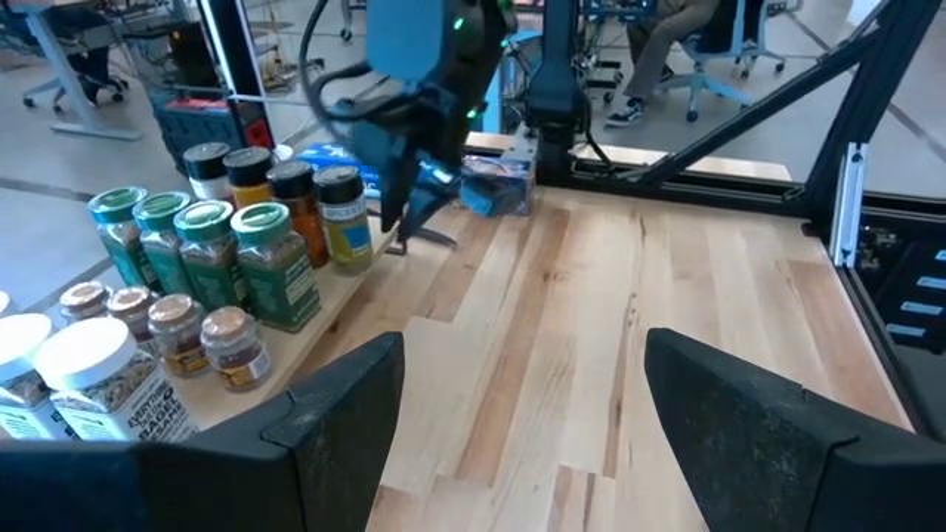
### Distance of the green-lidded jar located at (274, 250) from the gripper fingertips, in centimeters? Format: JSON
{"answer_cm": 32.0}

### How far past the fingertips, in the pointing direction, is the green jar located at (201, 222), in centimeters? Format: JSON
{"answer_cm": 26.4}

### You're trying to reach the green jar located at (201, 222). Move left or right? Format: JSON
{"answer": "left"}

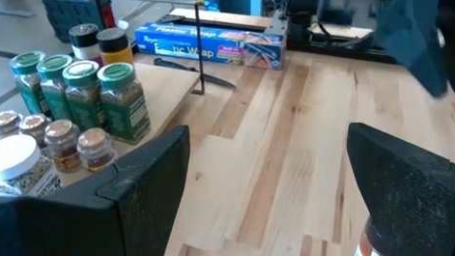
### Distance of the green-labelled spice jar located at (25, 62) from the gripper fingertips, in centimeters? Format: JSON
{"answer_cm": 43.2}

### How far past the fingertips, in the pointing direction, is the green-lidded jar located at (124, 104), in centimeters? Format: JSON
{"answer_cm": 26.7}

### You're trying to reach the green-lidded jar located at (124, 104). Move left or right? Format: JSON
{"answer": "left"}

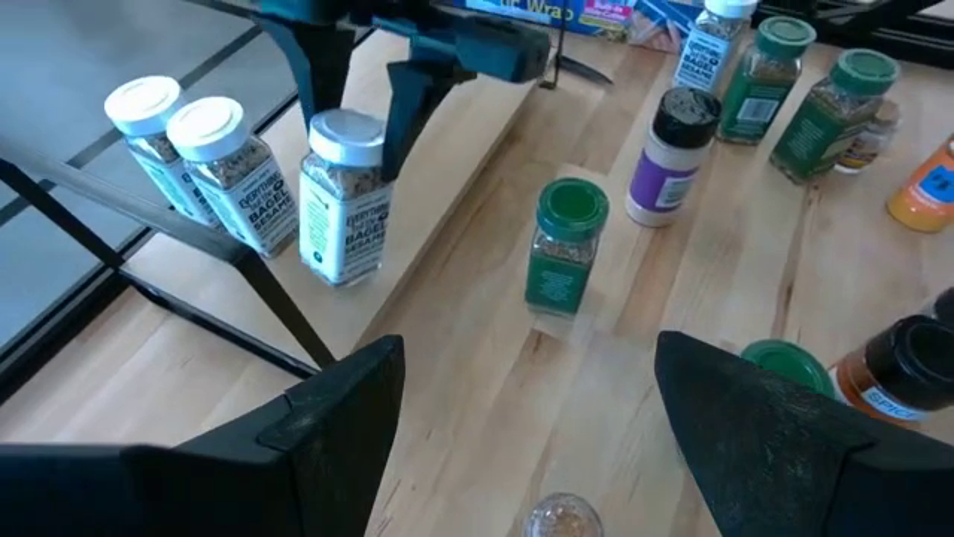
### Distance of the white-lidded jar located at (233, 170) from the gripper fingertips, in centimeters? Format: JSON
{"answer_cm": 25.8}

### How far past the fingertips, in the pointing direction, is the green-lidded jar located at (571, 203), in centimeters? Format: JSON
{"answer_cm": 20.0}

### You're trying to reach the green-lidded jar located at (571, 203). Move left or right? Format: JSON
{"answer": "right"}

